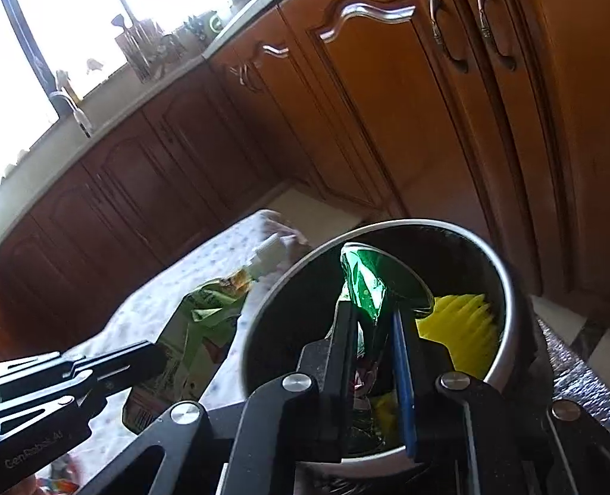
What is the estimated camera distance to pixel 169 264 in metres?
1.630

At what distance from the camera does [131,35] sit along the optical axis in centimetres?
150.7

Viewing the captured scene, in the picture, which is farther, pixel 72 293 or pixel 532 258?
pixel 72 293

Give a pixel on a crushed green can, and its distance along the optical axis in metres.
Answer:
(365,277), 0.133 metres

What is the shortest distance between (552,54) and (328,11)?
386 mm

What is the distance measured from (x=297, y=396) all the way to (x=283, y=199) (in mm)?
1607

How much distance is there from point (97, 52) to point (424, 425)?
2241 millimetres

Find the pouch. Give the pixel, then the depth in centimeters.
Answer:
(201, 325), 19.2 centimeters

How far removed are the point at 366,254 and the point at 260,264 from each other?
28.7 cm

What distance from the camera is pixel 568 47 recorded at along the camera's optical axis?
250mm

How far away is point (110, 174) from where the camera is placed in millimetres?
1399

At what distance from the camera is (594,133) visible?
0.291 meters

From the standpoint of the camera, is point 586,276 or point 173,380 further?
point 586,276

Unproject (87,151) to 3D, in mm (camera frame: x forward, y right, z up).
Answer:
(1324, -942, 374)

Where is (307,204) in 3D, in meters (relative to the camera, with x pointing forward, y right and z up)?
(1.502, 0.011, 0.177)

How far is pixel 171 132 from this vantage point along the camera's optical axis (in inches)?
57.00

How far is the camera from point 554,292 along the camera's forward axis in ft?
1.813

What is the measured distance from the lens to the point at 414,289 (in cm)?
12.7

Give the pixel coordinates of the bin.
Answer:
[512, 332]

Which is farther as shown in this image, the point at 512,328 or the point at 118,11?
the point at 118,11
